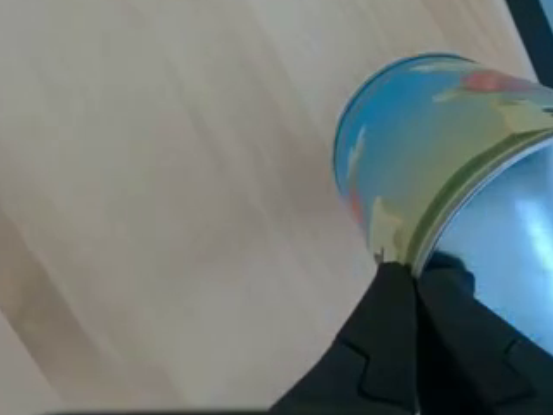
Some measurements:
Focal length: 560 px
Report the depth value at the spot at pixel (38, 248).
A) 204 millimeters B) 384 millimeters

A) 204 millimeters

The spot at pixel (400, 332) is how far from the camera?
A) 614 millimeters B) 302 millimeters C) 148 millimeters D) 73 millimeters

D) 73 millimeters

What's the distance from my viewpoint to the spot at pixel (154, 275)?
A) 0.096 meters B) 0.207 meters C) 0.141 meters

B) 0.207 meters

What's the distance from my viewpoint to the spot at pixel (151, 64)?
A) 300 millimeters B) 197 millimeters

B) 197 millimeters

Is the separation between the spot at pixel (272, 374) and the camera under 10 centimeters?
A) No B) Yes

A) No

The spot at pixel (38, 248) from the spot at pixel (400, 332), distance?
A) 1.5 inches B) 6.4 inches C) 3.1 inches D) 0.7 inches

B) 6.4 inches

